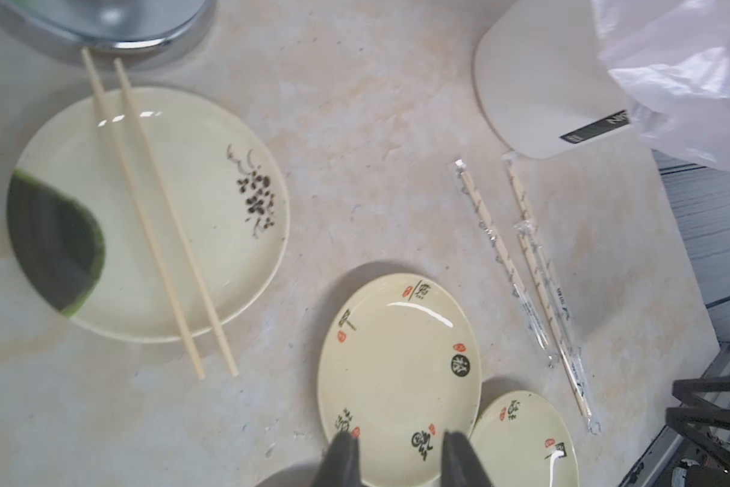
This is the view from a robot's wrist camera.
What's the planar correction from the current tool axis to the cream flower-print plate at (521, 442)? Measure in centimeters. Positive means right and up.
[12.4, -25.8]
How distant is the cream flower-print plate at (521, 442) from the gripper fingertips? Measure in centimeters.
34.2
